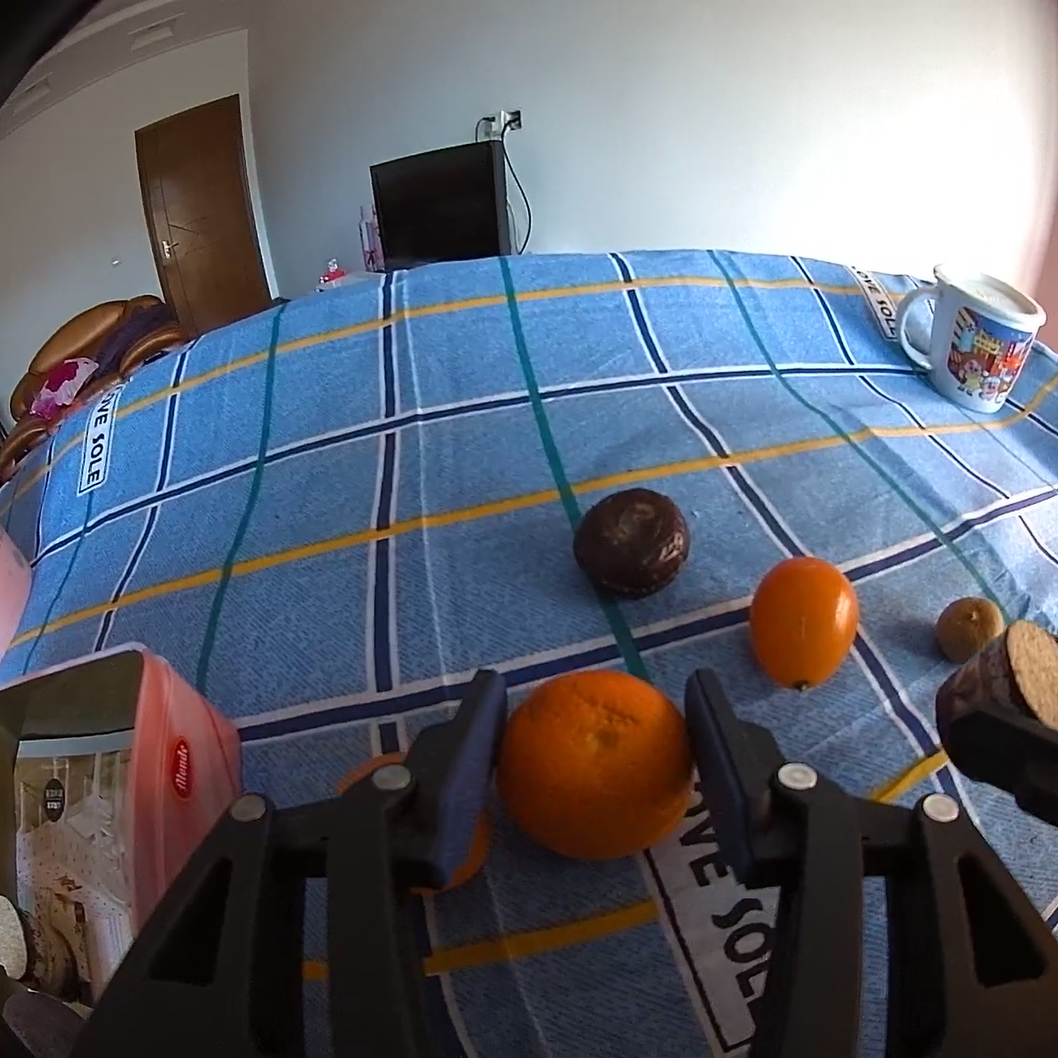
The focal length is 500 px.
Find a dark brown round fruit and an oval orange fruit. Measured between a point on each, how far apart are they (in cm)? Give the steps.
Dark brown round fruit: at (631, 541), depth ≈ 16.1 cm
Oval orange fruit: at (803, 620), depth ≈ 13.0 cm
Gap in the image plane ≈ 5.2 cm
Depth gap = 16.1 − 13.0 = 3.1 cm
Total distance = √(gap in the image plane² + depth gap²) = √(5.2² + 3.1²) = 6.1 cm
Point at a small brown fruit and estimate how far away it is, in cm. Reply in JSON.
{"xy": [969, 627], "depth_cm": 13.5}
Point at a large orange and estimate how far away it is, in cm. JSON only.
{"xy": [594, 764], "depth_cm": 9.4}
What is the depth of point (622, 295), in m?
0.29
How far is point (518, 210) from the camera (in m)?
1.29
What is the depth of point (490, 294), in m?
0.27
